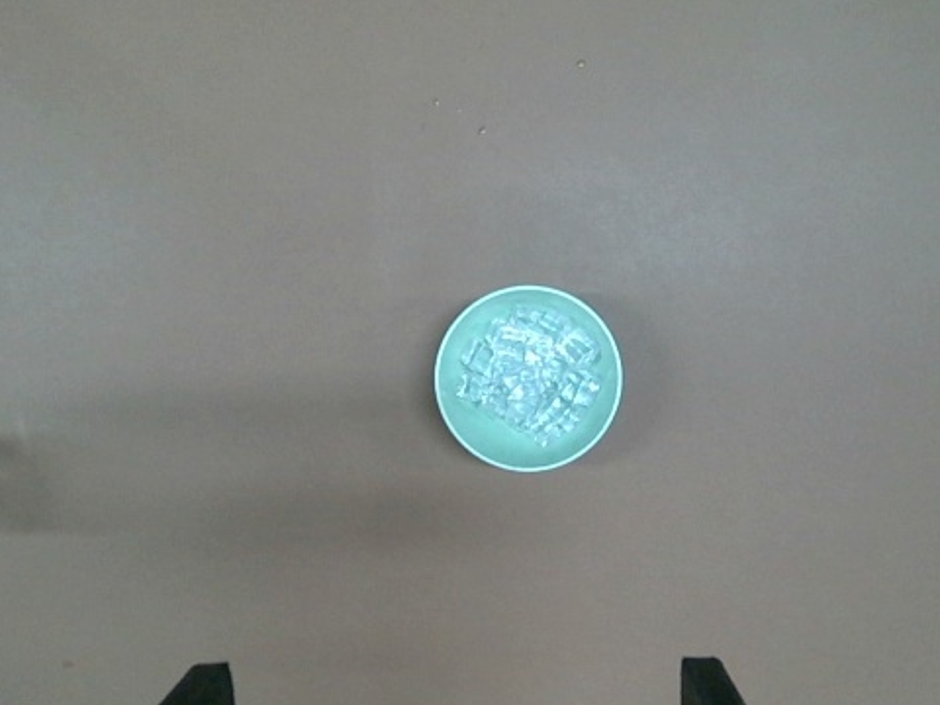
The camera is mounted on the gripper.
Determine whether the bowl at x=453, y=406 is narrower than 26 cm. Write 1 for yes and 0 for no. 1
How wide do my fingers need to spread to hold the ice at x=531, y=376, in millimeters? 96 mm
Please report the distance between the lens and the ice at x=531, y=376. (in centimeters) 57.0 cm
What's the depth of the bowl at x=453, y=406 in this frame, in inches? 22.4 in
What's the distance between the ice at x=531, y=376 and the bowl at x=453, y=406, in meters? 0.063 m
